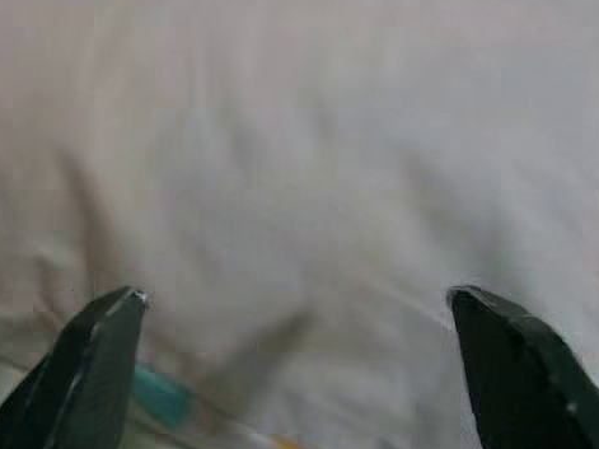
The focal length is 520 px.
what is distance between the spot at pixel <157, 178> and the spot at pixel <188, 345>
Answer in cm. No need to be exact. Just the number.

5

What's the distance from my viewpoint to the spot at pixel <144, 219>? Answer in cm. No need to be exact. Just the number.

14

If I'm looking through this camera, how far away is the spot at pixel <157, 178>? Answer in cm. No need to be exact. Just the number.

14

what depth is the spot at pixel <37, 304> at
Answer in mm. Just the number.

150

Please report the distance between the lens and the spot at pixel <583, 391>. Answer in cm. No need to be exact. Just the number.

7

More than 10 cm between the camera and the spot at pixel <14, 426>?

No.

